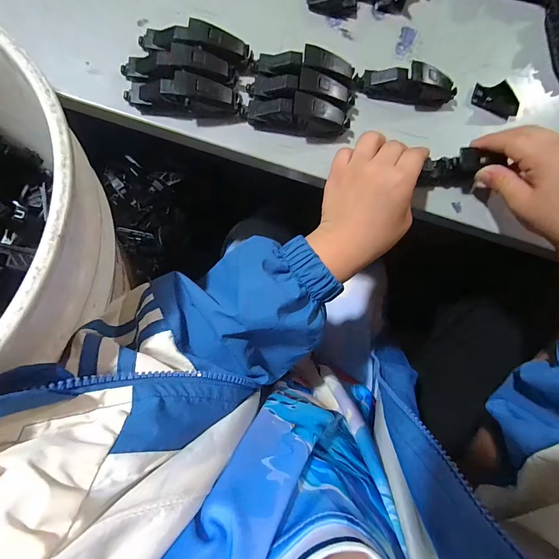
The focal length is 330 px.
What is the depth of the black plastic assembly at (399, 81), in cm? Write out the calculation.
Endpoints: (357, 77), (456, 94)
Physical size ≈ 8.0 cm
Size in pixels = √((456 - 357)² + (94 - 77)²) = 100 px
Distance = focal length · physical size / size in pixels = 330 · 8.0 / 100 = 26.4 cm
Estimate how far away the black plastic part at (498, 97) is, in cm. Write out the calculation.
Endpoints: (470, 102), (519, 102)
Physical size ≈ 4.1 cm
Size in pixels = 519 - 470 = 49 px
Distance = focal length · physical size / size in pixels = 330 · 4.1 / 49 = 27.6 cm
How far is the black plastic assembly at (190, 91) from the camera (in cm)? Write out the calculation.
Endpoints: (125, 92), (241, 100)
Physical size ≈ 8.3 cm
Size in pixels = √((241 - 125)² + (100 - 92)²) = 116 px
Distance = focal length · physical size / size in pixels = 330 · 8.3 / 116 = 23.6 cm
